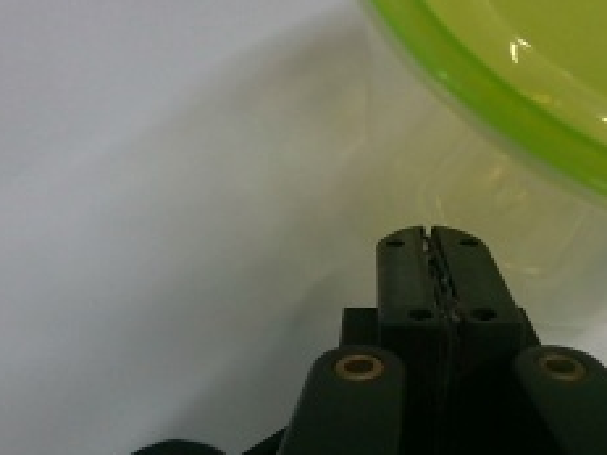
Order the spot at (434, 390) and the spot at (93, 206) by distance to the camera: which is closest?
The spot at (434, 390)
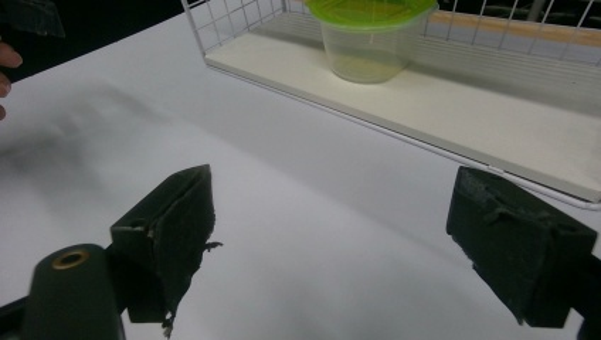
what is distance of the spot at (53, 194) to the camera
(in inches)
10.1 inches
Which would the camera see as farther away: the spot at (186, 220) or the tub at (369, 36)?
The tub at (369, 36)
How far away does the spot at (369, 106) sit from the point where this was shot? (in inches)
10.5 inches
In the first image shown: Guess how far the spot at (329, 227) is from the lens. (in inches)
5.5 inches
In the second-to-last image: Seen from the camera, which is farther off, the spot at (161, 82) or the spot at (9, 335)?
The spot at (161, 82)
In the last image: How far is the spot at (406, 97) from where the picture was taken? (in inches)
10.6 inches
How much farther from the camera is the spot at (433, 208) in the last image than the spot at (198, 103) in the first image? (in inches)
1.9 inches
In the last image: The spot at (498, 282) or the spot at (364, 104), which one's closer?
The spot at (498, 282)
